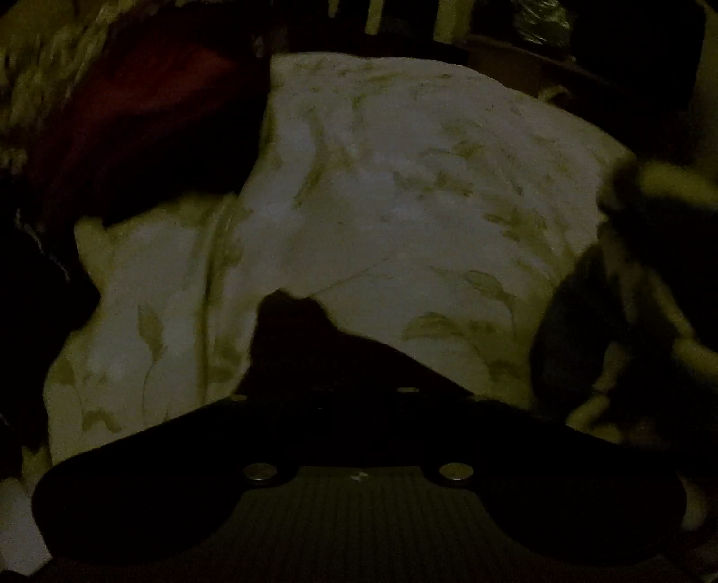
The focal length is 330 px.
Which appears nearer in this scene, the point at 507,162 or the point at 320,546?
the point at 320,546

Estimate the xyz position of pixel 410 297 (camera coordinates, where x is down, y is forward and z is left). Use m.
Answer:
(0.003, 0.199, -0.031)

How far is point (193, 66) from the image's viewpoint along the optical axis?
0.899 ft

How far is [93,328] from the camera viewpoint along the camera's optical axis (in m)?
0.187

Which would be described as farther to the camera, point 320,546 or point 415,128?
point 415,128

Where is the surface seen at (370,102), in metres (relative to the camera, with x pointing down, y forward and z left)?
(-0.292, 0.458, -0.020)

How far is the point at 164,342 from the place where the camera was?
19.4 cm

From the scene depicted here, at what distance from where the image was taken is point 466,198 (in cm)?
29.8

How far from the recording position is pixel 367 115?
1.369 ft

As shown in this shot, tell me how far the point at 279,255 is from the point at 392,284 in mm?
89

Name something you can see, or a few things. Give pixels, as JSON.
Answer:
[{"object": "dark cloth", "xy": [305, 350]}, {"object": "blurred checked fabric", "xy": [650, 224]}]

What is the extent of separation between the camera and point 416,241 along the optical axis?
0.795ft

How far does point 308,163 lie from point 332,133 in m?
0.076

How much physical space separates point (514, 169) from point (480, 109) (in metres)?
0.176

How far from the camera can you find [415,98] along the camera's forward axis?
46.7 centimetres

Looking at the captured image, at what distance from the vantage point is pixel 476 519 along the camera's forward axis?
4.4 centimetres

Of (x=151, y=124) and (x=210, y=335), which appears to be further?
(x=151, y=124)

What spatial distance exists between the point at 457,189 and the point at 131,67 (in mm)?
390
